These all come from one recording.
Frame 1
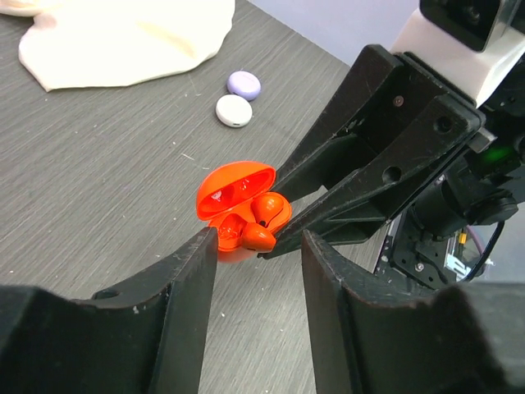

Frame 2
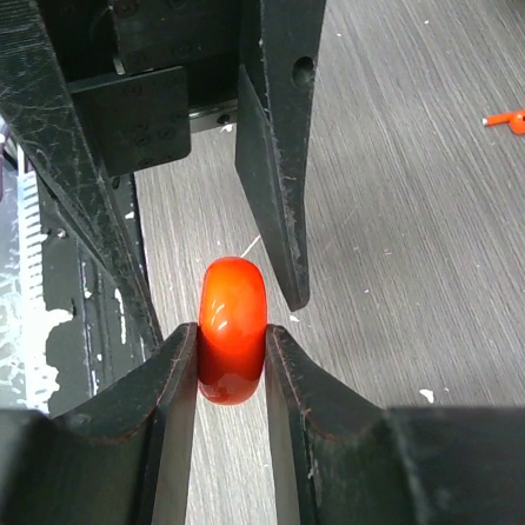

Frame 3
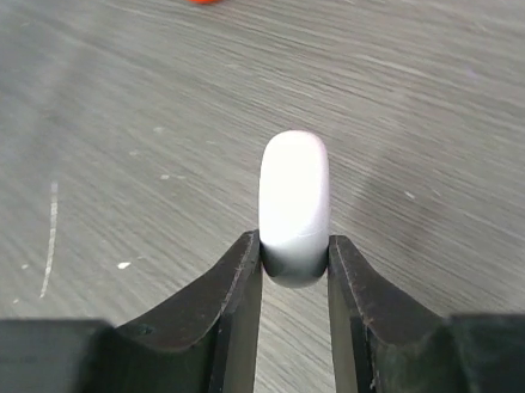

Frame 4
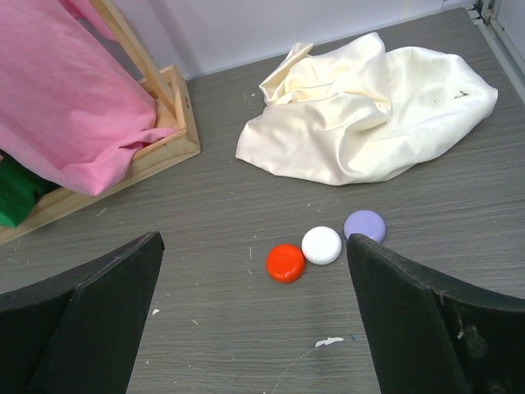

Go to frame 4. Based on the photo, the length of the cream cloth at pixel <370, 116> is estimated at 32.2cm.
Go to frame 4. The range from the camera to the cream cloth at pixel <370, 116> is 42.8cm.
